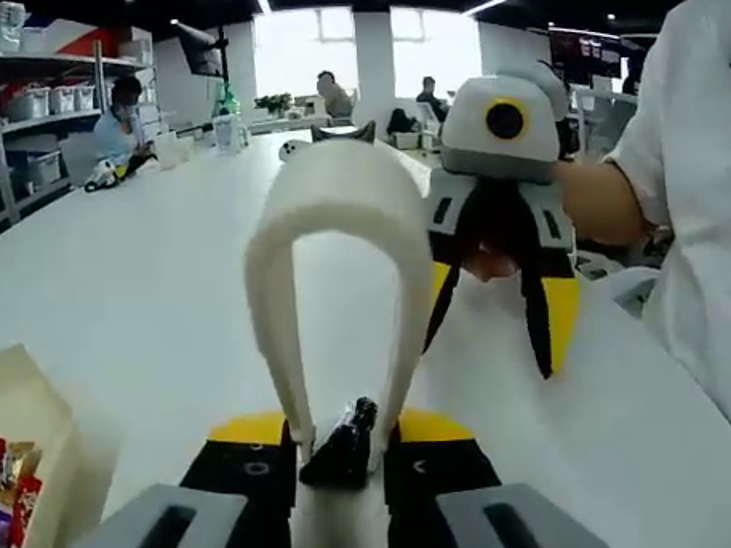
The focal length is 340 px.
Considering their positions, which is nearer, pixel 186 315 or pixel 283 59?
pixel 186 315

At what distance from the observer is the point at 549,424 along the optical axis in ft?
0.476

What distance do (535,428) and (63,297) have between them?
427 millimetres

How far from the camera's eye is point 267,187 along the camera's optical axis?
0.574 meters

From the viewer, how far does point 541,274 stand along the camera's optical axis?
162 mm

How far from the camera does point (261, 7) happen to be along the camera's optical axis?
12.294 feet

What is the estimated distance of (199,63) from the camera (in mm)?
1442

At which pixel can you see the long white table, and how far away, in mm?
[139, 294], 262 mm

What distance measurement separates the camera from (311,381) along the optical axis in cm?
18.3

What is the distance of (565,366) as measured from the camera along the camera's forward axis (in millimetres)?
179

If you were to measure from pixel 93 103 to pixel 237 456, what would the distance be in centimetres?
360.4

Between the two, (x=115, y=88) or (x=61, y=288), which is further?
(x=115, y=88)

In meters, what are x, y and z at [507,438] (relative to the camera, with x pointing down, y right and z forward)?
(0.081, 0.071, 0.142)

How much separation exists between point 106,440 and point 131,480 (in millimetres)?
35

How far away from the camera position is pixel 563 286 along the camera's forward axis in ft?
0.513

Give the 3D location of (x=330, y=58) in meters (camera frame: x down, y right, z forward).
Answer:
(-3.520, -0.514, 4.693)

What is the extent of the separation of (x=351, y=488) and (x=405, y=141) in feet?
17.182

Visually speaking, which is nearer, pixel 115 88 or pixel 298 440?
pixel 298 440

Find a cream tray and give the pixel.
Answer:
(35, 374)
